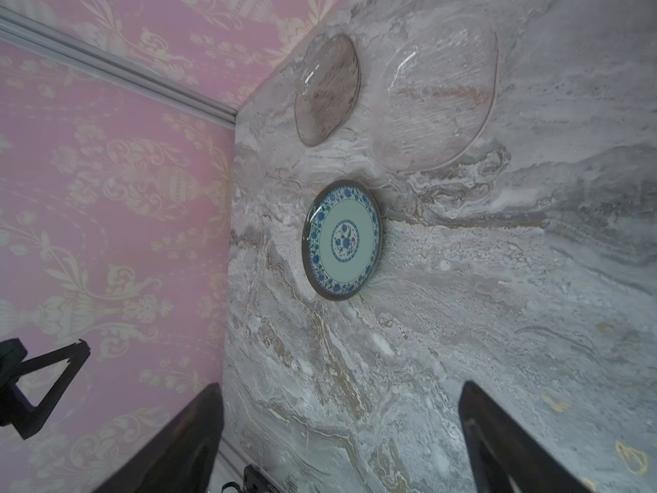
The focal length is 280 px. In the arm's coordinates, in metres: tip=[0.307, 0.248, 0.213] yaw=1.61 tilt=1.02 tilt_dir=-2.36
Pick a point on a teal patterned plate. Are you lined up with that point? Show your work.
Teal patterned plate: at (341, 238)
Where the gripper would land if it went straight down: (517, 342)
Error right in the picture ≈ -0.200 m
Error up in the picture ≈ 0.113 m
Picture right, in the arm's axes = (cos(yaw), sin(yaw)) = (cos(1.61), sin(1.61)) = (-0.039, 0.999)
Picture up, in the arm's axes = (-sin(yaw), cos(yaw)) = (-0.999, -0.039)
Move = error right × picture right + error up × picture up = -0.200 × (-0.039, 0.999) + 0.113 × (-0.999, -0.039) = (-0.105, -0.204) m
Target = tip + move = (0.307, 0.248) + (-0.105, -0.204) = (0.202, 0.044) m
Distance to move = √((-0.105)² + (-0.204)²) = 0.229 m
Lined up (within 0.02 m)? 0.229 ≥ 0.02, so no
